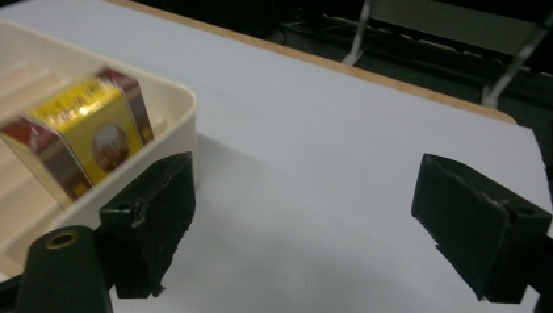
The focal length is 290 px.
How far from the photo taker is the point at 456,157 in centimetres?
30.3

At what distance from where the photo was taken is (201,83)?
364mm

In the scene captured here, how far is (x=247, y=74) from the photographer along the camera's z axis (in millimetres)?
384

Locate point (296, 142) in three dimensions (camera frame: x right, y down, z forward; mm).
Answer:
(21, -15, 302)

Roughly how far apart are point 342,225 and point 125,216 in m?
0.204

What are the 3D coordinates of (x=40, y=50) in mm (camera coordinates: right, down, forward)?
(-207, -93, 247)

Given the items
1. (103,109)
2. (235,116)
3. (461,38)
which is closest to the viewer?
(103,109)

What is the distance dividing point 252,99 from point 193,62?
4.61 inches

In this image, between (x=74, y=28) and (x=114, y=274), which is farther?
(x=74, y=28)

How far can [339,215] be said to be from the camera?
247mm

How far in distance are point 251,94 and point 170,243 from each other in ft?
0.973

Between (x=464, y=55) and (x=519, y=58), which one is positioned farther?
(x=464, y=55)

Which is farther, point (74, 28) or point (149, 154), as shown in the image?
point (74, 28)

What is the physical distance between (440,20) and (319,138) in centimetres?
153.7

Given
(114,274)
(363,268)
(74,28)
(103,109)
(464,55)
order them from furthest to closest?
(464,55) → (74,28) → (363,268) → (103,109) → (114,274)

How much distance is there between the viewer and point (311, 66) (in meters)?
0.406

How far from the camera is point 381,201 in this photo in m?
0.259

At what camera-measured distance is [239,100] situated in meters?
0.345

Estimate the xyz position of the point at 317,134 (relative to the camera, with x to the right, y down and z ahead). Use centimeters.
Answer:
(4.4, -2.4, 31.2)

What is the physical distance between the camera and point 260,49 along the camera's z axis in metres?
0.433

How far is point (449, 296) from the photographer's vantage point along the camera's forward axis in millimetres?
207

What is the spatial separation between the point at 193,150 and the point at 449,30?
5.521 ft

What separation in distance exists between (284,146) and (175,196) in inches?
8.74
